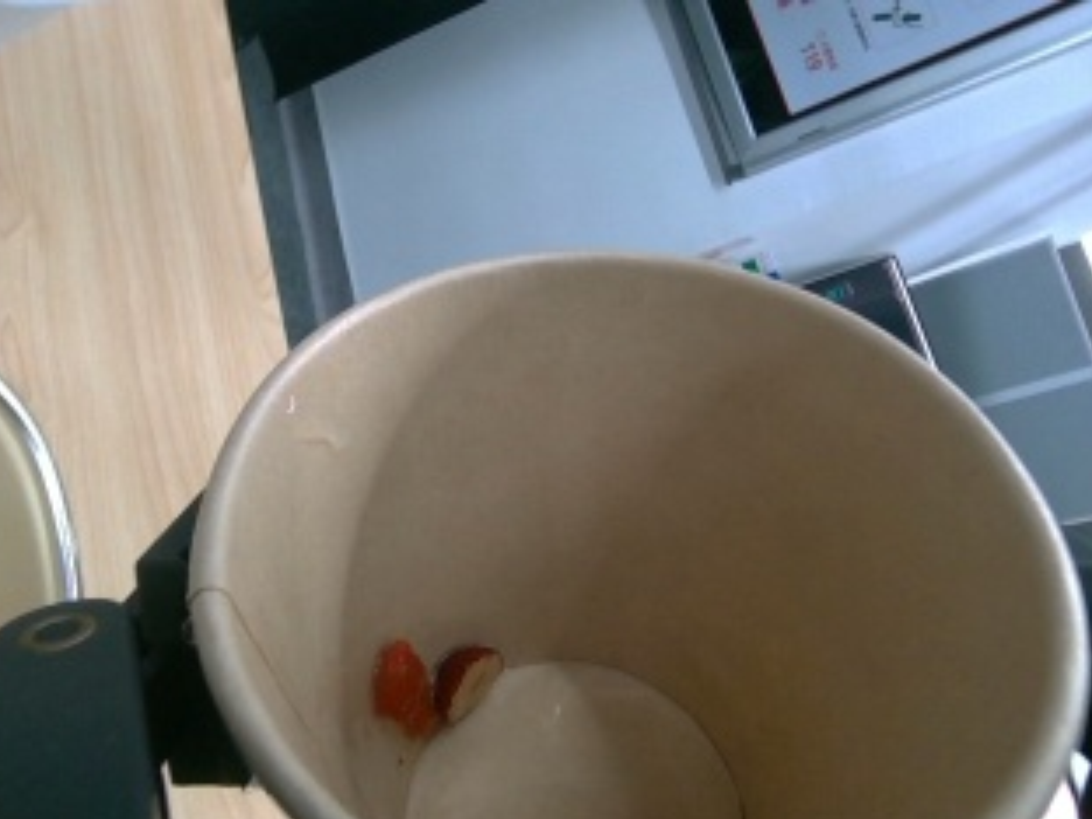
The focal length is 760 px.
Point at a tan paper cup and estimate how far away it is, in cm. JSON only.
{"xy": [600, 463], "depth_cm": 11.9}
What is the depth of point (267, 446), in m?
0.078
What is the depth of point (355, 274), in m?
1.723
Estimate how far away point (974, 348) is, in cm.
191.7
